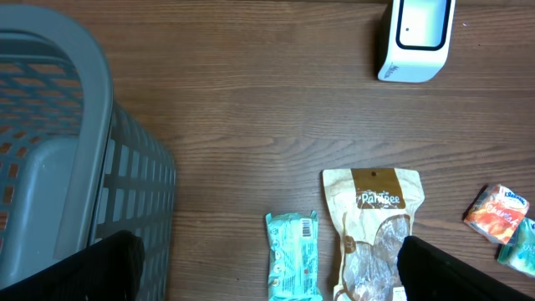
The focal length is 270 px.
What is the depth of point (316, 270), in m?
0.380
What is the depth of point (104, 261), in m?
0.077
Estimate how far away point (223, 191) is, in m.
0.427
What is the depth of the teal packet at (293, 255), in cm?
38.5
